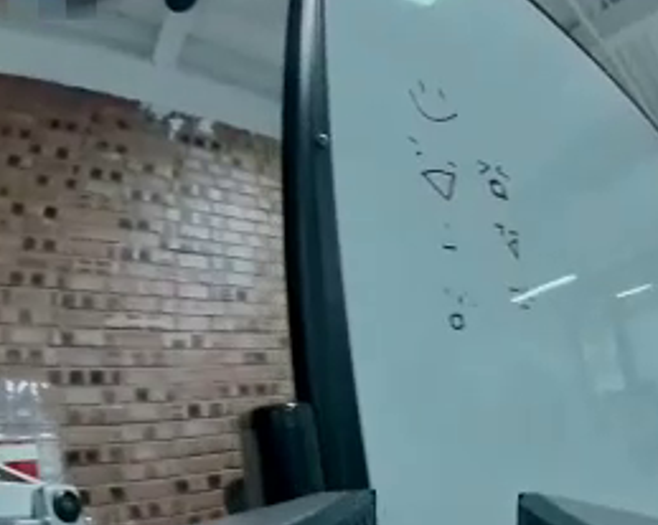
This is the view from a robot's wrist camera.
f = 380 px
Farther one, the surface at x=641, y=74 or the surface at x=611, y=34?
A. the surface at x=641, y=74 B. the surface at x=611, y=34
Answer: A
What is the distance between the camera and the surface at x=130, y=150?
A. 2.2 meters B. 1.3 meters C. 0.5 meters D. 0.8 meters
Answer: B
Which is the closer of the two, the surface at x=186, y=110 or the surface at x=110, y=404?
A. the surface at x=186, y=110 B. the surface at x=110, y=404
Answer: B
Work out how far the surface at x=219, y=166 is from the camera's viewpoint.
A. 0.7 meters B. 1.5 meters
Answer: B
